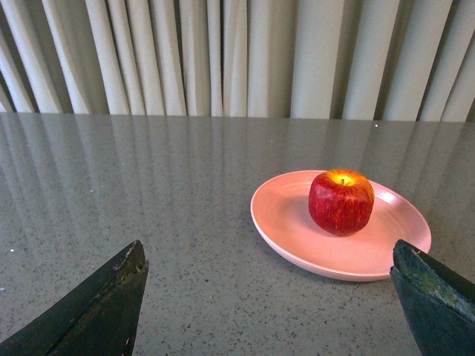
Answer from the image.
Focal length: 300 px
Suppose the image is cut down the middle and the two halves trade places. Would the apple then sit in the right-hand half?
no
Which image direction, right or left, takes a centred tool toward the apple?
right
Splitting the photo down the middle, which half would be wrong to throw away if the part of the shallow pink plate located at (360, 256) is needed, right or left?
right
